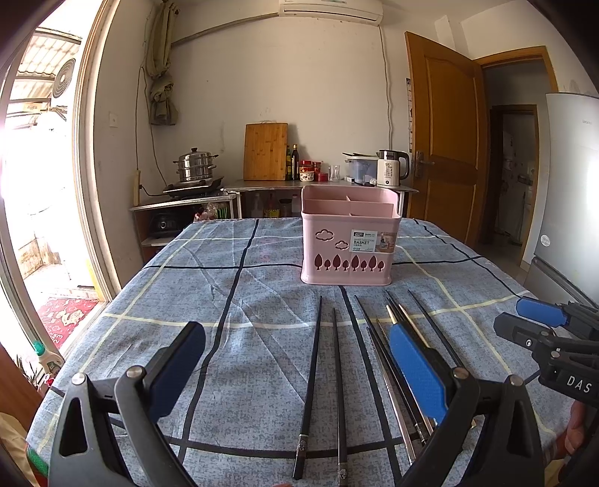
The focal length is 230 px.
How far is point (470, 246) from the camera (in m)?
1.605
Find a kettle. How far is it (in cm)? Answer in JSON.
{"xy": [389, 175], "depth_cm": 124.9}
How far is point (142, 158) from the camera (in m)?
1.216
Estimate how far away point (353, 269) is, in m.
0.346
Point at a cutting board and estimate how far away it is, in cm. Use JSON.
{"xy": [265, 154], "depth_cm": 152.9}
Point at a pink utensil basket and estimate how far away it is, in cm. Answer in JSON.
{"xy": [350, 224], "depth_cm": 31.5}
